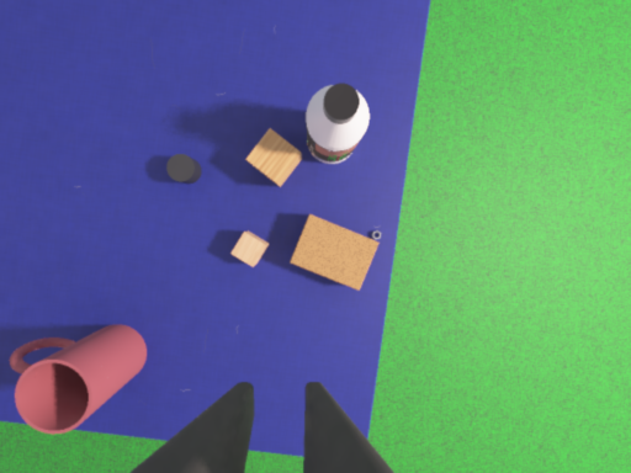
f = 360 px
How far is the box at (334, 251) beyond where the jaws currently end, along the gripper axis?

About 280 mm.

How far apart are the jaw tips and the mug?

Close to 374 mm.

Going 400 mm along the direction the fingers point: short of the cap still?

no

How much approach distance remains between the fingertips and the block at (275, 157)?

Approximately 289 mm.

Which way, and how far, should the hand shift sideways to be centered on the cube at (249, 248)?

It comes to 58 mm left.

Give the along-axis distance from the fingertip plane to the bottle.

208 mm from the fingertips.

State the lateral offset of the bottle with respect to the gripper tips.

Maybe 33 mm right.

